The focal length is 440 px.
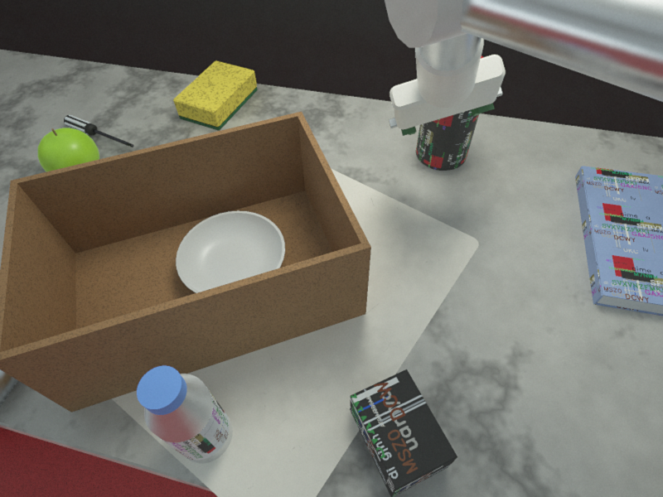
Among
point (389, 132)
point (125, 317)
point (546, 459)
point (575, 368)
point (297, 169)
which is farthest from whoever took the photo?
point (389, 132)

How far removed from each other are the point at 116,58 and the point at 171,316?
80.4 cm

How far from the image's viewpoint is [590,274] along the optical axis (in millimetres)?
492

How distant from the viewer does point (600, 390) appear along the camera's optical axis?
419 mm

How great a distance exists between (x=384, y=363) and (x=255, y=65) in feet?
2.167

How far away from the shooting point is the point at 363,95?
2.794 ft

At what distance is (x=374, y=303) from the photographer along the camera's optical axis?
1.575 ft

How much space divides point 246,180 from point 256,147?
0.161ft

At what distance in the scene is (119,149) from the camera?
0.642 meters

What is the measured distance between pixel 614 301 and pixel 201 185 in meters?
0.469

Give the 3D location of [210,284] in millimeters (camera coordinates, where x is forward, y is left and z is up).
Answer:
(489, 134, -40)

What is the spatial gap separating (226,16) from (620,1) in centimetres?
74.0

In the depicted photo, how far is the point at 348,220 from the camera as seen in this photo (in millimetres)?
399

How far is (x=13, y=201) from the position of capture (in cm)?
41.8

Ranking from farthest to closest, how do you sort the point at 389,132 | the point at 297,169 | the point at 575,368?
the point at 389,132 > the point at 297,169 > the point at 575,368

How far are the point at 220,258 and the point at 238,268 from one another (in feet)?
0.091

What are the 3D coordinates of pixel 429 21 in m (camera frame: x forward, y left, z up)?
(0.255, -0.057, 0.130)

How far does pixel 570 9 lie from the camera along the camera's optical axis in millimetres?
212

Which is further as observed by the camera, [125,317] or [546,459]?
[546,459]

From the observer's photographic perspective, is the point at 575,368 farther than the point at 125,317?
Yes

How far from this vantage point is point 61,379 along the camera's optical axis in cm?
37.1

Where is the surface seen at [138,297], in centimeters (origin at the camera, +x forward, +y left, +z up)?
(48.8, 21.2, -5.4)

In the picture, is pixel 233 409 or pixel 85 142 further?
pixel 85 142
